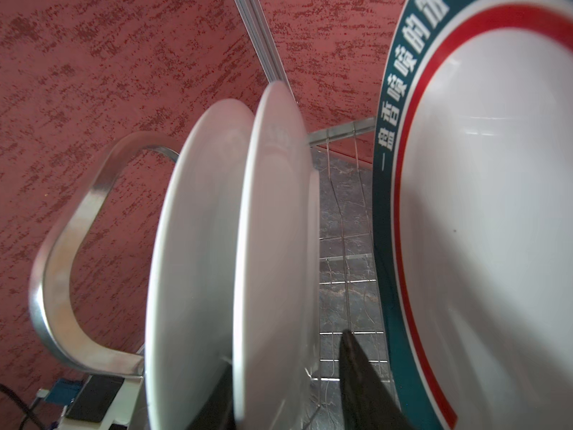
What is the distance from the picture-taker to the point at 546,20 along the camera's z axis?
0.191 ft

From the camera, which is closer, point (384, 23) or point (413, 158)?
point (413, 158)

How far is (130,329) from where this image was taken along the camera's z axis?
59.1 centimetres

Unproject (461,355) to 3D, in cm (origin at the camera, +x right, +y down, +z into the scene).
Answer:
(8.3, 6.2, 11.2)

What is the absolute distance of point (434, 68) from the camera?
0.11 metres

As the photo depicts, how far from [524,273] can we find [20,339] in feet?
2.25

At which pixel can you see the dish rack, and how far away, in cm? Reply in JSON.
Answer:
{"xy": [63, 242], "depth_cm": 13.7}

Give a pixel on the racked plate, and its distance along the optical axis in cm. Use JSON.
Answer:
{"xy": [513, 223], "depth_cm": 8.3}

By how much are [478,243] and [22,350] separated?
27.31 inches

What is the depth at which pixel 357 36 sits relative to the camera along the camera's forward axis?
0.39 meters

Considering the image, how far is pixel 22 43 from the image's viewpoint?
0.32m

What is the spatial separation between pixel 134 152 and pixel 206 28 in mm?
401

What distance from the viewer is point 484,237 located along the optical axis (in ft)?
0.32

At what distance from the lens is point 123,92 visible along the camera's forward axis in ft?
1.35

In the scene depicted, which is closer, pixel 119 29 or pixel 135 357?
pixel 135 357

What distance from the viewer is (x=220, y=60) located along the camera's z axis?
0.50 meters

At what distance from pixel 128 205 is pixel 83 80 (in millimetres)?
206

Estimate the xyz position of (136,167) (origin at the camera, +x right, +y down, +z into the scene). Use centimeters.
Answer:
(-28.4, -8.5, 46.9)

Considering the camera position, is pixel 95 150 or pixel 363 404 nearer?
pixel 363 404
